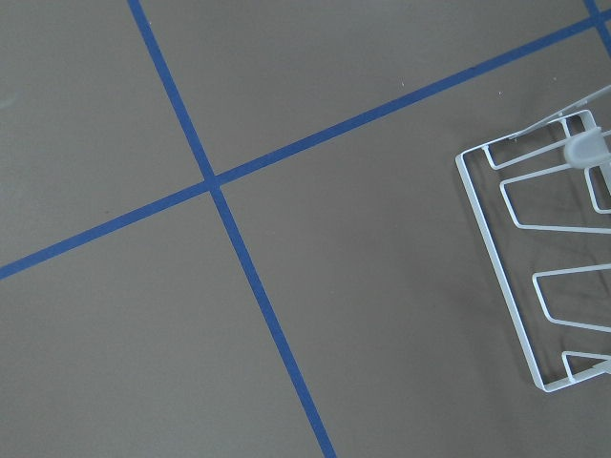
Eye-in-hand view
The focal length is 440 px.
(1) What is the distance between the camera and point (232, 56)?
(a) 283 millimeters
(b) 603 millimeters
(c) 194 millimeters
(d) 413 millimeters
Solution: d
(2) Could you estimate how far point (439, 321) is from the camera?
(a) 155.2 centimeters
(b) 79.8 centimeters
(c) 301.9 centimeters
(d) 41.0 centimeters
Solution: d
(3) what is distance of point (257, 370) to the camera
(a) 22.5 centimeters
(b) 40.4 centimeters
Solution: b
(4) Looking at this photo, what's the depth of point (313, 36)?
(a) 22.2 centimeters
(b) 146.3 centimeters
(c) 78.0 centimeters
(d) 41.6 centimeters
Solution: d
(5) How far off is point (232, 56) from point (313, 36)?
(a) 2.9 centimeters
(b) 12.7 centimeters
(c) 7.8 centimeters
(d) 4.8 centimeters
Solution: c
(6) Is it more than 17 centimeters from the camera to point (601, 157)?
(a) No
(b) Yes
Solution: b
